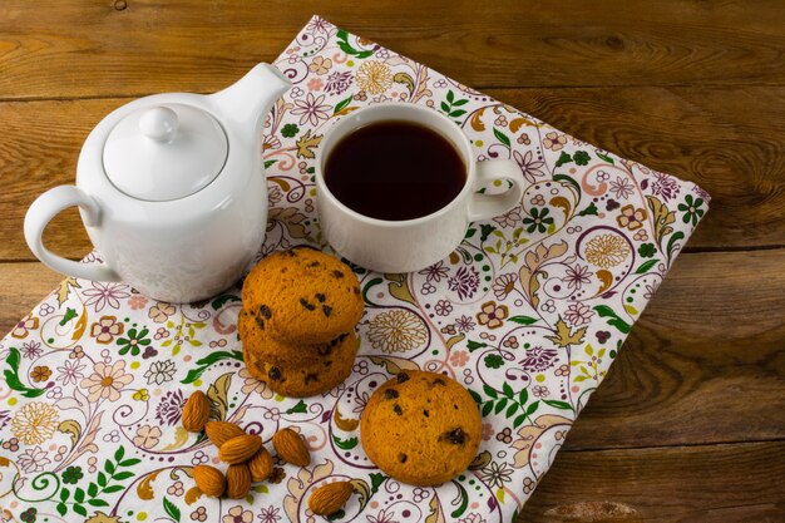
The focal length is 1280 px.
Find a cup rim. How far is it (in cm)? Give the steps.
Pixel: (406, 118)
Opposite edges: (316, 168), (473, 154)
Size in the image = √((473 - 316)² + (168 - 154)²) = 158 px
True size ≈ 8.4 cm
Distance = focal length × true size / size in the image = 1280 × 8.4 / 158 = 68.1 cm
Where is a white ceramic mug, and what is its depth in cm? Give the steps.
Pixel: (424, 228)
Opposite edges: (321, 218), (522, 176)
Size in the image = √((522 - 321)² + (218 - 176)²) = 205 px
True size ≈ 10.9 cm
Distance = focal length × true size / size in the image = 1280 × 10.9 / 205 = 68.1 cm
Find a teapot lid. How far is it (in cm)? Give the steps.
Pixel: (164, 152)
Opposite edges: (104, 163), (227, 141)
Size in the image = √((227 - 104)² + (163 - 141)²) = 125 px
True size ≈ 6.0 cm
Distance = focal length × true size / size in the image = 1280 × 6.0 / 125 = 61.4 cm
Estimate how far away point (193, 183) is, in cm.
62.0
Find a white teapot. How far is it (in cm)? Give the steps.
Pixel: (171, 192)
Opposite edges: (70, 275), (289, 87)
Size in the image = √((289 - 70)² + (275 - 87)²) = 289 px
True size ≈ 14.1 cm
Distance = focal length × true size / size in the image = 1280 × 14.1 / 289 = 62.4 cm
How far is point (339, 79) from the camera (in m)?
0.793
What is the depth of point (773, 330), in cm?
73.5
